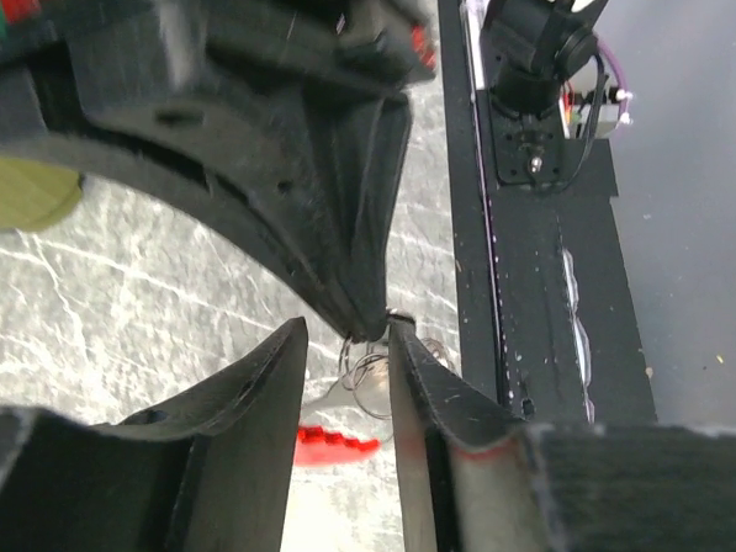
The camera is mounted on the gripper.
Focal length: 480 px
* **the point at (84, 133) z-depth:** 3.2 in
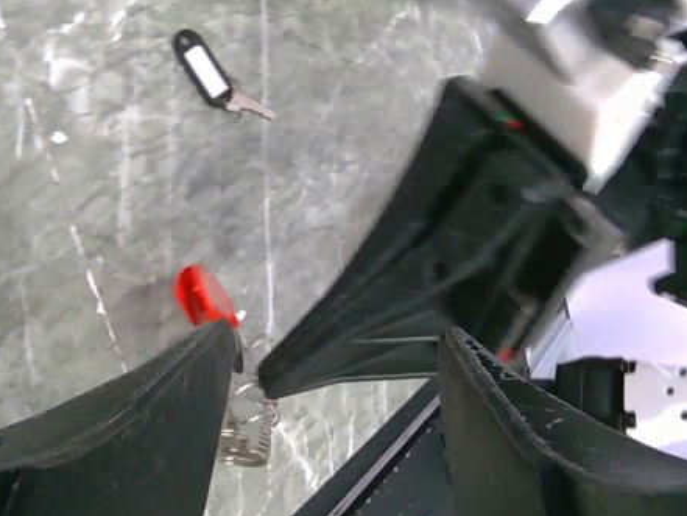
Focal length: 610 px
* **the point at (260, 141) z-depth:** 16.0 in
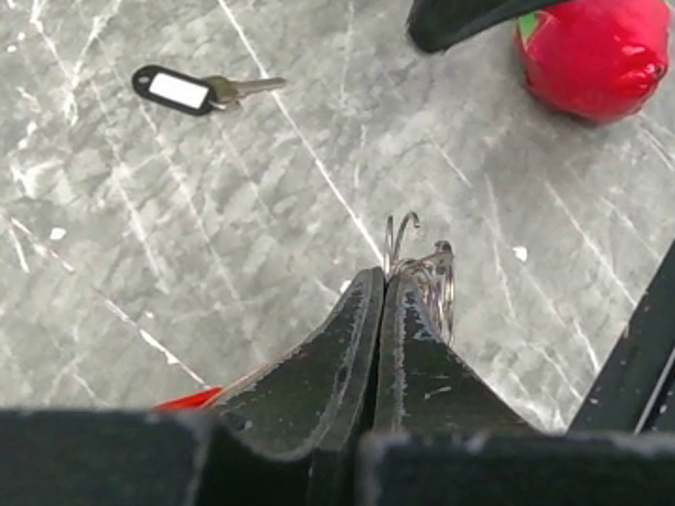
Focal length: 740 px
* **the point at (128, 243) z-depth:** 14.8 in
